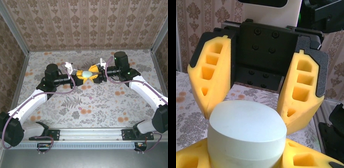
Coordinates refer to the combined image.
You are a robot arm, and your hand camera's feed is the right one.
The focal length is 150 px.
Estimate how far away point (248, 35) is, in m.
0.136
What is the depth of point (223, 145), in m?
0.060
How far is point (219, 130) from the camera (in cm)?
6.2
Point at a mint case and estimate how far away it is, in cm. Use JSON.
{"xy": [247, 141], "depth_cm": 5.7}
